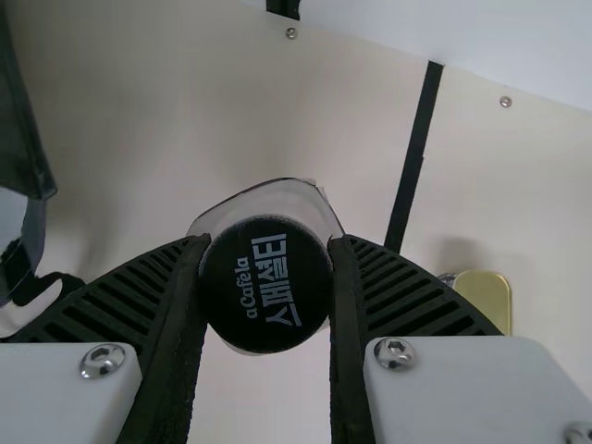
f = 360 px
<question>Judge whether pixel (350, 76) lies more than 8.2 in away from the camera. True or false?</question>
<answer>true</answer>
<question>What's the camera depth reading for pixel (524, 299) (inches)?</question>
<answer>15.0 in</answer>
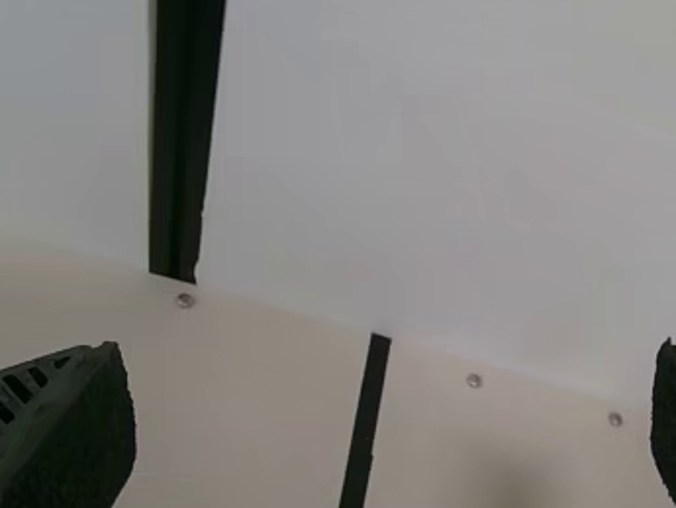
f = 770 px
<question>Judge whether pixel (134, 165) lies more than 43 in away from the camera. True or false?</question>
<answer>false</answer>
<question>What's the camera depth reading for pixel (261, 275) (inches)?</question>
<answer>25.5 in</answer>
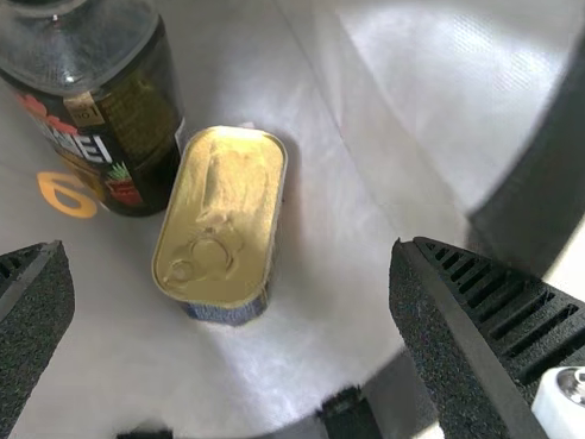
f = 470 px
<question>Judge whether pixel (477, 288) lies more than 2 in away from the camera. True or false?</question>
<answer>true</answer>
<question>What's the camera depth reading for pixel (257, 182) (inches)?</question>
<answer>9.6 in</answer>
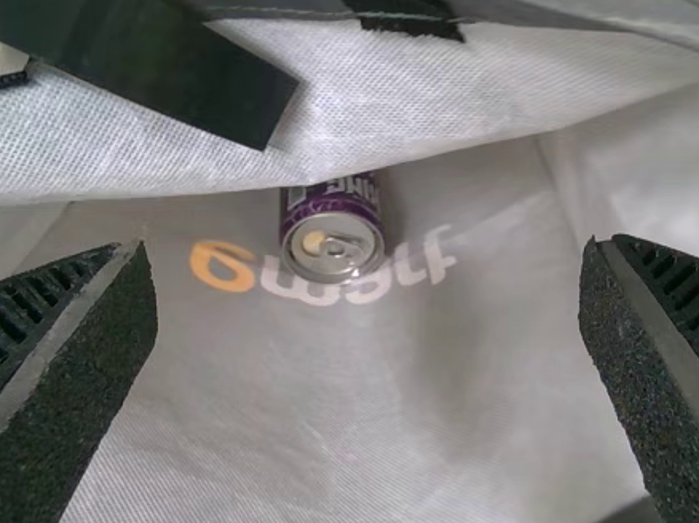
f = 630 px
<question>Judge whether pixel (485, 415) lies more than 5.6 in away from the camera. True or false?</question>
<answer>true</answer>
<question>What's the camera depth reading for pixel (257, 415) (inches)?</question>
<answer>10.9 in</answer>
